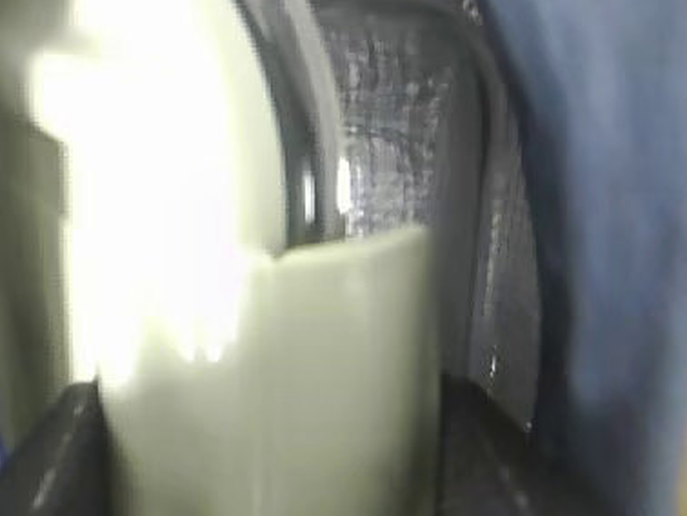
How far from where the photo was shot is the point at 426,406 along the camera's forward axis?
103 millimetres

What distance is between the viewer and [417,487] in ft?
0.341

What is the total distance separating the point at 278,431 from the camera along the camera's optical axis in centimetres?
9.0

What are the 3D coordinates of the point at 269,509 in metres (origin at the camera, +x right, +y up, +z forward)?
(-0.008, -0.026, 0.093)

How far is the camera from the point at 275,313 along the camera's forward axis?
0.087 metres

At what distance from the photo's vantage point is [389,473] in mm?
97

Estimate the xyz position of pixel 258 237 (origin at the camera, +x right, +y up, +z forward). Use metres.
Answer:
(-0.008, 0.002, 0.086)

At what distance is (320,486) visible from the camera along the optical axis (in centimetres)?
9.3

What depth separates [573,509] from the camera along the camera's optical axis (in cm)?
8.8

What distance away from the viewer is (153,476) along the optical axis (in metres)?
0.101

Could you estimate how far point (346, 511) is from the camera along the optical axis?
9.5cm
